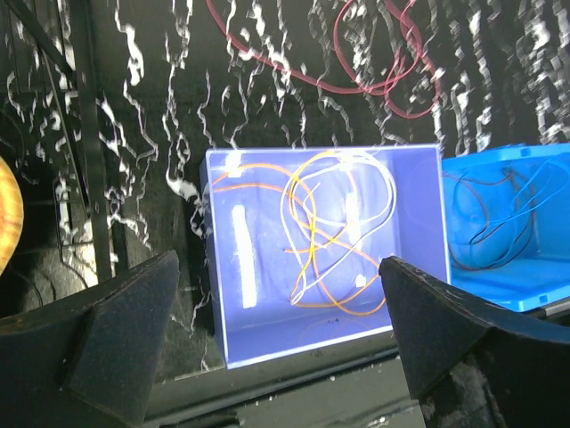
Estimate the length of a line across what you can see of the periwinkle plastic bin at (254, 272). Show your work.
Real size ≈ 16.5 cm
Opposite edges: (319, 148), (334, 342)
Size in pixels = √((334 - 319)² + (342 - 148)²) = 195 px
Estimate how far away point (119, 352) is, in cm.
9.3
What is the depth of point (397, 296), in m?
0.13
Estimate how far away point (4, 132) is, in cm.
28.0
